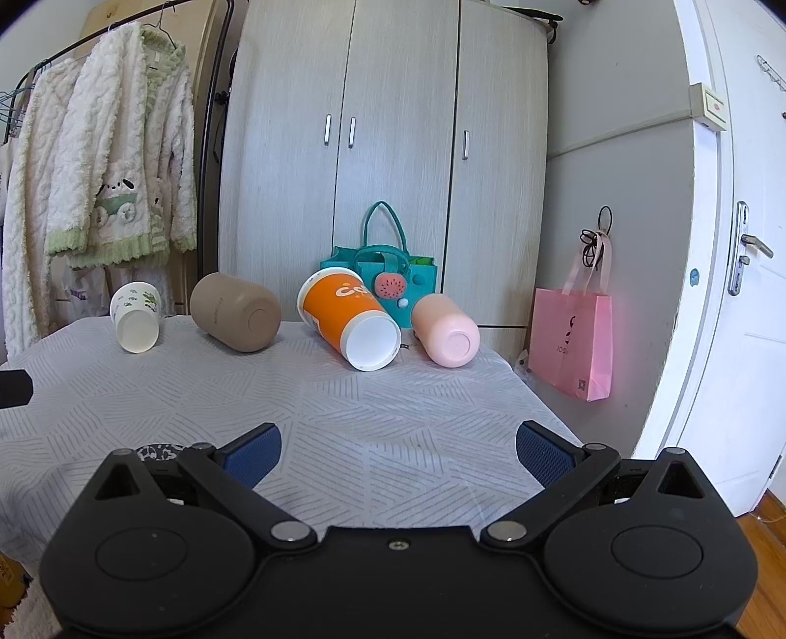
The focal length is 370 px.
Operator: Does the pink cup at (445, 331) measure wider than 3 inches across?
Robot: No.
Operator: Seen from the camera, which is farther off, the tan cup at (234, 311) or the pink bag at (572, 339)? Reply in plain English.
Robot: Seen from the camera, of the tan cup at (234, 311) and the pink bag at (572, 339) the further one is the pink bag.
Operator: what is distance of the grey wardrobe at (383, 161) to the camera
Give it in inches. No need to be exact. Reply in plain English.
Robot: The range from the camera to the grey wardrobe at (383, 161) is 39 inches.
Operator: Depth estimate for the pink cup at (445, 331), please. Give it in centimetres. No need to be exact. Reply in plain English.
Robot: The distance from the camera to the pink cup at (445, 331) is 36 centimetres.
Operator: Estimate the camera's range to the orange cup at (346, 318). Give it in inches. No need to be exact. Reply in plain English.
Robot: The orange cup at (346, 318) lies at roughly 14 inches from the camera.
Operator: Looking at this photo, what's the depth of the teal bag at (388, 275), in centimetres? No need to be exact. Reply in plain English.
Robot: Looking through the camera, the teal bag at (388, 275) is about 89 centimetres away.
